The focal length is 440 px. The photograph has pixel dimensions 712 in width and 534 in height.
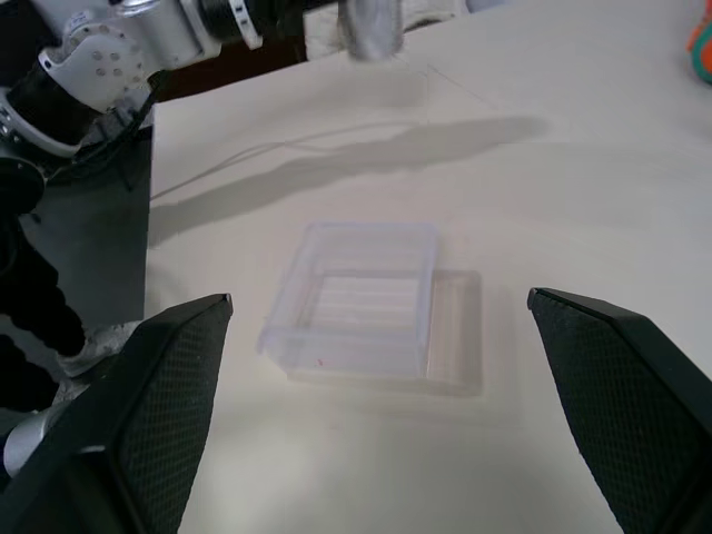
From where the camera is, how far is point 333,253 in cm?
38.1

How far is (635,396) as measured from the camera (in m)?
0.07

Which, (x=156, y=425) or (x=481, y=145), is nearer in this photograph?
(x=156, y=425)

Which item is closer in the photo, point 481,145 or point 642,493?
point 642,493

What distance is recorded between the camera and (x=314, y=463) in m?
0.26

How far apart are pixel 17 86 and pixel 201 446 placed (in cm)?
36.4

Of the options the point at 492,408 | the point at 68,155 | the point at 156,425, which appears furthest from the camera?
the point at 68,155

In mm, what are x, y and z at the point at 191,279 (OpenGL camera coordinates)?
(-141, -13, -394)

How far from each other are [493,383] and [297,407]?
124mm

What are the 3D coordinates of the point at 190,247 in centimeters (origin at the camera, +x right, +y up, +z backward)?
(-15.5, 1.7, -42.9)

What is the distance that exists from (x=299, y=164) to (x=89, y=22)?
0.24m

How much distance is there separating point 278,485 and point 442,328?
0.472 feet

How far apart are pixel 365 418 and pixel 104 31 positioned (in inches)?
12.48

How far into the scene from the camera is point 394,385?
0.926ft

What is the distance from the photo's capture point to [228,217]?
0.45 meters

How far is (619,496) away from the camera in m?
0.07

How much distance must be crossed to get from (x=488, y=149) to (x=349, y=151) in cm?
15.1

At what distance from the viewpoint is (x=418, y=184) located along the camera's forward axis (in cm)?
43.5

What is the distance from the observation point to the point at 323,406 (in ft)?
0.92

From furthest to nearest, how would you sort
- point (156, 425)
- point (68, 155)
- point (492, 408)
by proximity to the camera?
point (68, 155) → point (492, 408) → point (156, 425)

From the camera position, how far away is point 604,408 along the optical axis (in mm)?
75

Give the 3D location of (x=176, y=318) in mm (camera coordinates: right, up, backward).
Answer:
(-31, -10, -79)

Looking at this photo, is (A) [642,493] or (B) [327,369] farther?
(B) [327,369]
